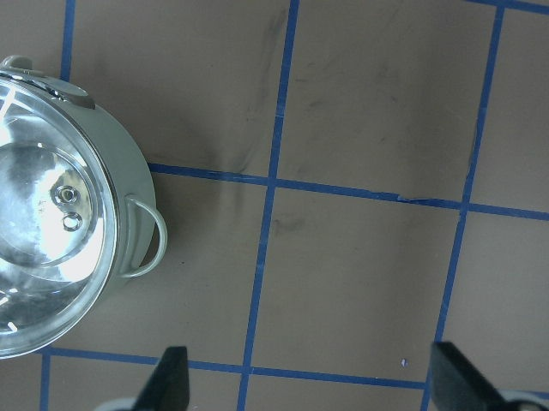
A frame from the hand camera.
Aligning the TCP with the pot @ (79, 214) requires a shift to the left.
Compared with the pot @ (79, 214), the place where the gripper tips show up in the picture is lower.
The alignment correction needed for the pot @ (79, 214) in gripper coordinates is 202 mm left and 29 mm up.
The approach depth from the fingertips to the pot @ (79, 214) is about 225 mm.
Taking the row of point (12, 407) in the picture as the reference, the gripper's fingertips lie above it.
